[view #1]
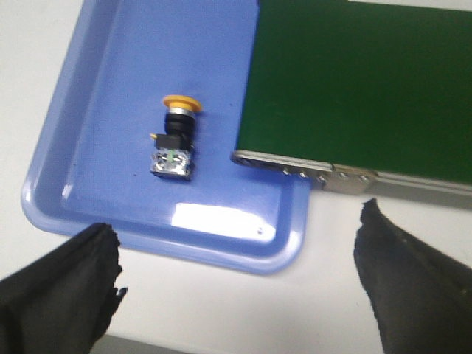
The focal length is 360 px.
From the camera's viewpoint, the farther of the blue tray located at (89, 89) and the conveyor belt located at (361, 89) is the blue tray.
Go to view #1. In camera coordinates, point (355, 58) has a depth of 30.6 centimetres.
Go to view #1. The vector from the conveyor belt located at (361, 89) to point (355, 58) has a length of 2.9 centimetres.
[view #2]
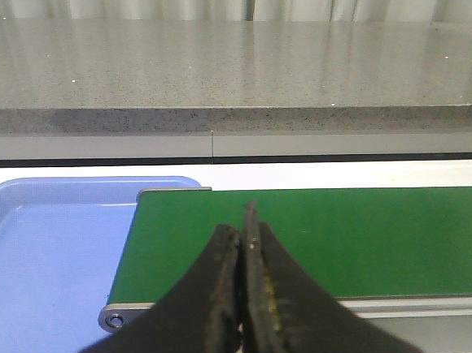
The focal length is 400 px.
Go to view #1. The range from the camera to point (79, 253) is 8.7 centimetres.
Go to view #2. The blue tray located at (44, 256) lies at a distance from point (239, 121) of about 29.9 centimetres.
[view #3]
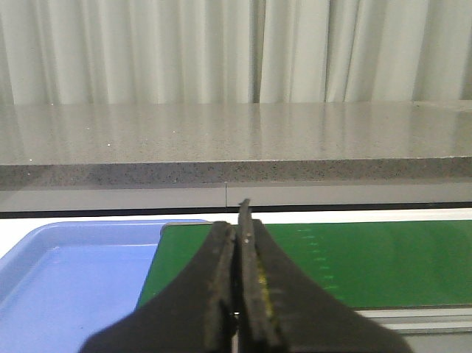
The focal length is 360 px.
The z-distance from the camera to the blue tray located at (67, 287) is 43.3 centimetres.
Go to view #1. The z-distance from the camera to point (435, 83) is 29.2 centimetres.
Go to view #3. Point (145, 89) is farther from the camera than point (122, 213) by 53.0 centimetres.
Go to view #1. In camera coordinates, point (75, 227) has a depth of 33.0 centimetres.
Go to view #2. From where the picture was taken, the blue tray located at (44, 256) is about 43.9 centimetres away.
